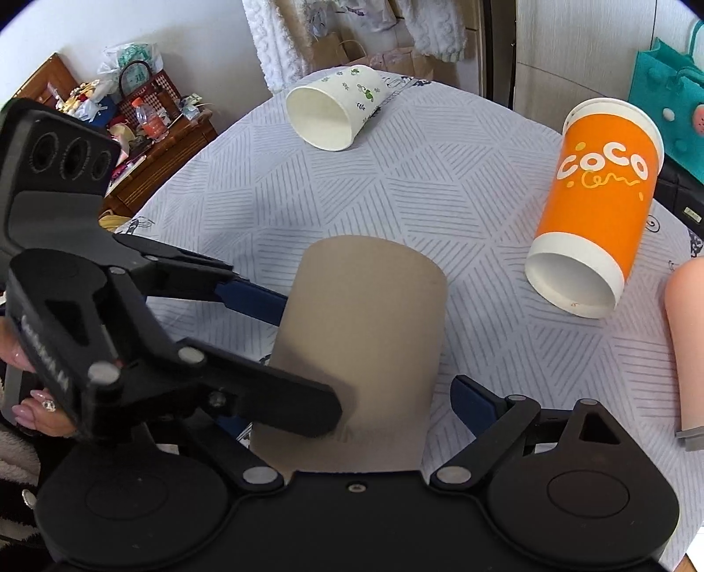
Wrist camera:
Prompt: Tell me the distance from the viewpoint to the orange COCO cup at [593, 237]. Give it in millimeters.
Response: ~126 mm

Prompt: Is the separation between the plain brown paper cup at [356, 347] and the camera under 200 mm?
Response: Yes

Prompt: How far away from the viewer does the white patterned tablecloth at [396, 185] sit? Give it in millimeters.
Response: ~240 mm

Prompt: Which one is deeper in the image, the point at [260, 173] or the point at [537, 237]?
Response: The point at [260, 173]

